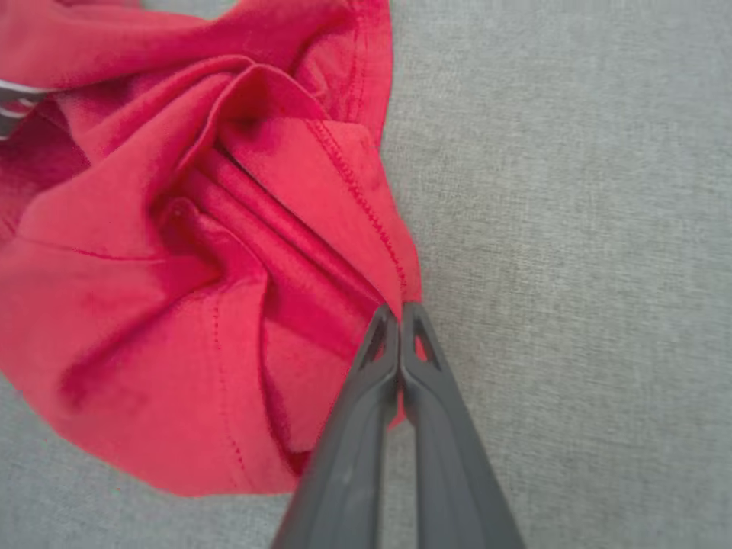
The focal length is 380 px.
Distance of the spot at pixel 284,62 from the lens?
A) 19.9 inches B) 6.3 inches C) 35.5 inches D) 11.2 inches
B
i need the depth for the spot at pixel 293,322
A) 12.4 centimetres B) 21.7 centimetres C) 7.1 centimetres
A
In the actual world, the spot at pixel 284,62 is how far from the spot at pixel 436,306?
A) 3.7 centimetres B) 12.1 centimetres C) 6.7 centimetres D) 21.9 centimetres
B
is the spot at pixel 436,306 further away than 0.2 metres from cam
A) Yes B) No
B
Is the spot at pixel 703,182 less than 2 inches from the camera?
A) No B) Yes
A
